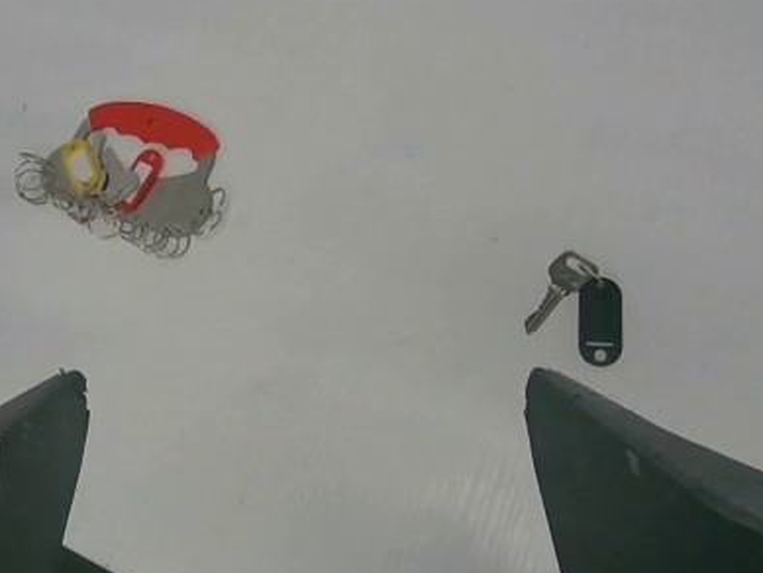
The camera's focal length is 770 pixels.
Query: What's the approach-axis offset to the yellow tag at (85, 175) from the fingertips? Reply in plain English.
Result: Looking down the gripper's axis, the fingertips are behind the yellow tag at (85, 175) by 33.2cm.
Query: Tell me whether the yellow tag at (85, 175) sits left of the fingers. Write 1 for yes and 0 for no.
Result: 1
